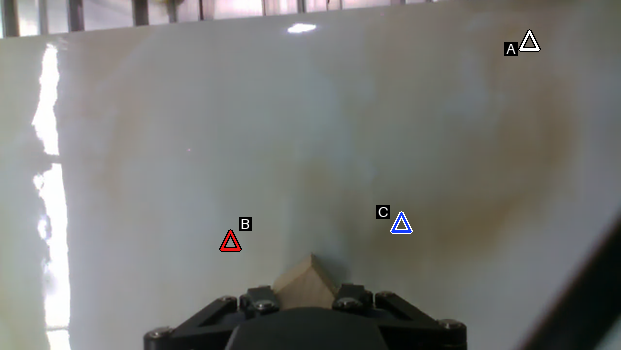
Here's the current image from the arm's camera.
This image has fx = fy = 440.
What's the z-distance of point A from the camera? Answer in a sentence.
The distance from the camera to point A is 27.4 cm.
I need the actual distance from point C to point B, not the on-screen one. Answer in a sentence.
A straight line from point C to point B would be 10.8 cm long.
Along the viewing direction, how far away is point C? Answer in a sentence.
The depth of point C is 27.8 cm.
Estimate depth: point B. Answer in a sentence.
By my estimate, point B is 27.6 cm from the camera.
